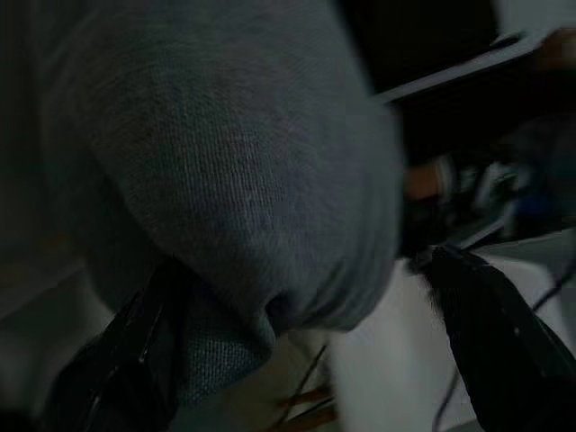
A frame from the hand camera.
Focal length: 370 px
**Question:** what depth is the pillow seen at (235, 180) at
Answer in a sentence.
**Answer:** The pillow seen at (235, 180) is at a depth of 79mm.

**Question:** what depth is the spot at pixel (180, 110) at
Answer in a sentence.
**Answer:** The spot at pixel (180, 110) is at a depth of 80mm.

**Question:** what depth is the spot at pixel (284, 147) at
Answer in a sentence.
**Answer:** The spot at pixel (284, 147) is at a depth of 88mm.

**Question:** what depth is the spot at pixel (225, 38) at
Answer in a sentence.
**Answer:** The spot at pixel (225, 38) is at a depth of 94mm.

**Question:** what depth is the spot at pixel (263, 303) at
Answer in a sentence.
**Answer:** The spot at pixel (263, 303) is at a depth of 87mm.

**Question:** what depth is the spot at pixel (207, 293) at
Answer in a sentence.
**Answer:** The spot at pixel (207, 293) is at a depth of 88mm.

